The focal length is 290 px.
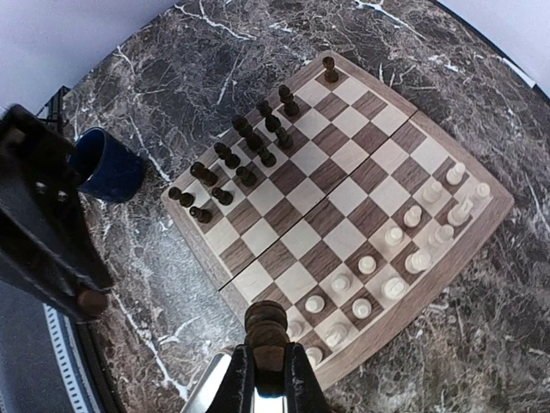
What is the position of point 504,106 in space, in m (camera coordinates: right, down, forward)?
(0.296, -0.126, 0.271)

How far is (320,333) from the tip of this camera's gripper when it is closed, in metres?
0.18

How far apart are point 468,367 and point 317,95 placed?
0.34m

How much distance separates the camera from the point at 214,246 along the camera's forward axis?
0.31 metres

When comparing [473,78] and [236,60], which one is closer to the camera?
[473,78]

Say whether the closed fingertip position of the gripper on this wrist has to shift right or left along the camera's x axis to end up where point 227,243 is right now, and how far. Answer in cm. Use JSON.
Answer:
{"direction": "left", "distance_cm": 4.2}

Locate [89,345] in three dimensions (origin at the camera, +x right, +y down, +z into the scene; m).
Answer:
(-0.265, 0.206, 0.353)

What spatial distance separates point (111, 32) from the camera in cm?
54.2

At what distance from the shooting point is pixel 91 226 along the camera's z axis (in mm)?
411

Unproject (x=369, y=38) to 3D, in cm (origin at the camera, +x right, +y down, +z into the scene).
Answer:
(14.5, -23.9, 35.5)

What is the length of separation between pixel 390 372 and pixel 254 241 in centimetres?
19.3

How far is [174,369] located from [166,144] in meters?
0.30

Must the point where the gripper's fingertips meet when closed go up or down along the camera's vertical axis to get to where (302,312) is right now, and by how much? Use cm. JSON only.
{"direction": "down", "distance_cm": 4.6}

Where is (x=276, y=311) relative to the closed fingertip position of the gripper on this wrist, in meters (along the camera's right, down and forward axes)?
(0.003, -0.012, 0.015)

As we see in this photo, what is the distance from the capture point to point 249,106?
37.8cm

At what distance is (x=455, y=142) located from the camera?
25.8 cm

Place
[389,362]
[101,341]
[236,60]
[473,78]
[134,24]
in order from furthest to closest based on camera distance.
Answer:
1. [134,24]
2. [236,60]
3. [101,341]
4. [473,78]
5. [389,362]

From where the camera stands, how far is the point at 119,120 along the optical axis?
461mm

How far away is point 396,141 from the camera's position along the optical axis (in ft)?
0.91

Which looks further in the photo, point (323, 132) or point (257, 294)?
point (323, 132)

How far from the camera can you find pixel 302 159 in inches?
12.01

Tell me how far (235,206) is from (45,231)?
0.702 ft

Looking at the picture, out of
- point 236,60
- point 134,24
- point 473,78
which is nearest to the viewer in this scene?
point 473,78

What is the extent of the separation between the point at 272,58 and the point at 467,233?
1.116 ft

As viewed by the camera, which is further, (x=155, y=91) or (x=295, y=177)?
(x=155, y=91)

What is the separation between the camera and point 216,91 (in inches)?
15.91

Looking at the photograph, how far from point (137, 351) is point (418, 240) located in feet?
1.16
